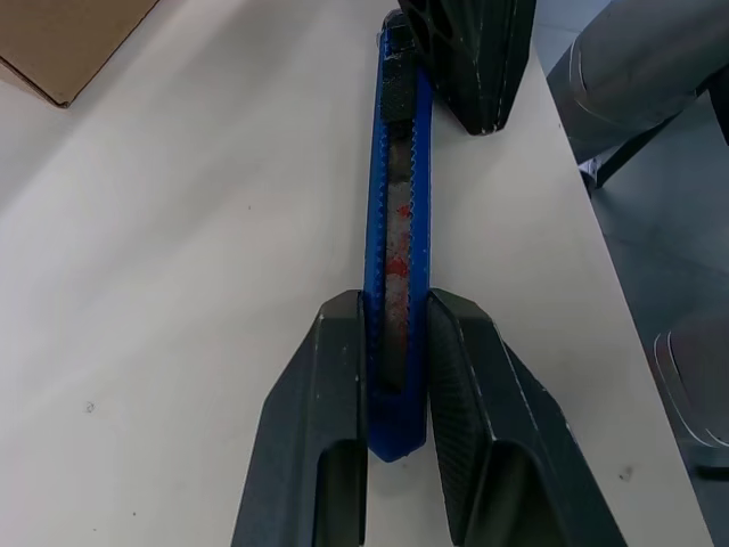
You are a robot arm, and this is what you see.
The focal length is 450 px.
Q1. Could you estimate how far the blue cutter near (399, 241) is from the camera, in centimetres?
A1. I'd say 10.5 cm.

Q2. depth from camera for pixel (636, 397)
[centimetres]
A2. 9.0 cm, roughly.

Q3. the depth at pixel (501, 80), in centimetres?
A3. It's roughly 10.7 cm from the lens.

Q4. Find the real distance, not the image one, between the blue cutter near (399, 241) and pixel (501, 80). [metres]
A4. I'd say 0.046 m.

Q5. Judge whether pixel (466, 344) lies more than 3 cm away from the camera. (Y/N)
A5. Y

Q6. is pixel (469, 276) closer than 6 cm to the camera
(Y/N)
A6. N

